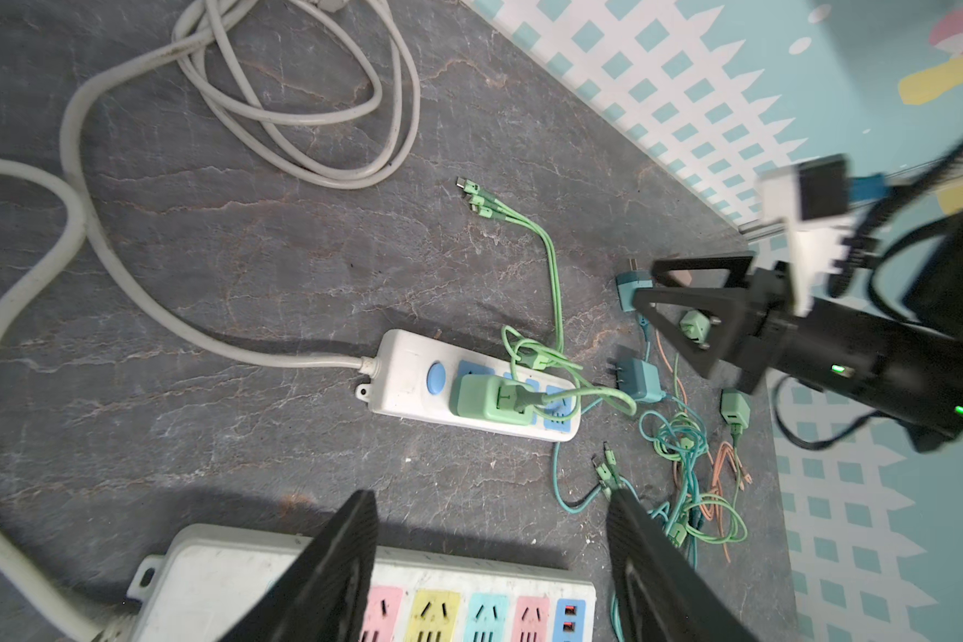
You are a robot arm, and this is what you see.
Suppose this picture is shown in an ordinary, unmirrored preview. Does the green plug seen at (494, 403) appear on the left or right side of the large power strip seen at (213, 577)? right
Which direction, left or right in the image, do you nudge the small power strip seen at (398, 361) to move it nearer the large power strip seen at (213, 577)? left
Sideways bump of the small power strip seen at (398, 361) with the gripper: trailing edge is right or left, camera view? right
